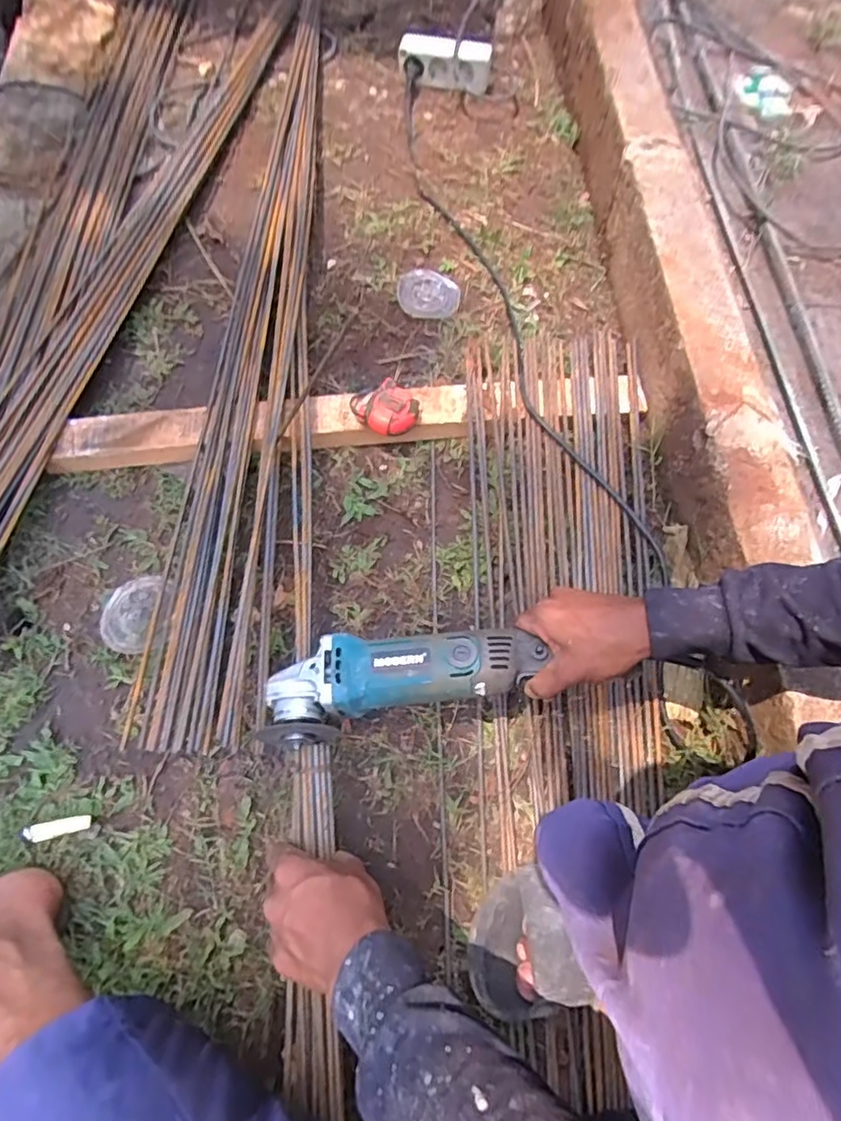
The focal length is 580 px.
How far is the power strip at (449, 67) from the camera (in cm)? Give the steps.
Edge pixels: (397, 58), (490, 69)
Actual span ≈ 15.9 cm
Span in the image = √((490 - 397)² + (69 - 58)²) = 94 px
Distance = focal length × actual span / span in the image = 580 × 15.9 / 94 = 98.1 cm
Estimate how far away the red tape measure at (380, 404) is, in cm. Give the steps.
Edge pixels: (360, 423), (413, 395)
Actual span ≈ 7.2 cm
Span in the image = √((413 - 360)² + (423 - 395)²) = 60 px
Distance = focal length × actual span / span in the image = 580 × 7.2 / 60 = 69.6 cm
